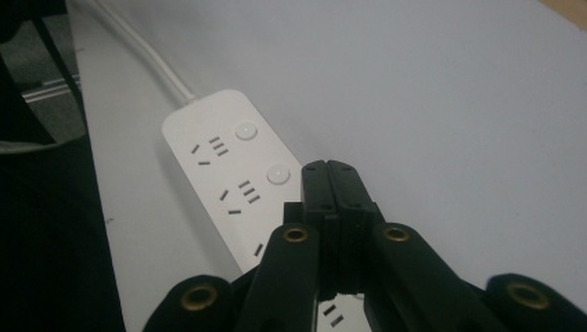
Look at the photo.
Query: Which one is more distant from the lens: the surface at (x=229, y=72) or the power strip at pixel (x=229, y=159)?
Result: The surface at (x=229, y=72), by depth.
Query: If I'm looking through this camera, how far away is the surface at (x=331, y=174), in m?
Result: It's about 0.092 meters away.
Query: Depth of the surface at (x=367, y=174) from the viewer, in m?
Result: Roughly 0.237 meters.
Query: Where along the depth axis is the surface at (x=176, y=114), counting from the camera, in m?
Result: I'd say 0.222 meters.
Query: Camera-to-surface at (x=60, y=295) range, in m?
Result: 0.203 meters, roughly.
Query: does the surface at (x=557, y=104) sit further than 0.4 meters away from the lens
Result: No.
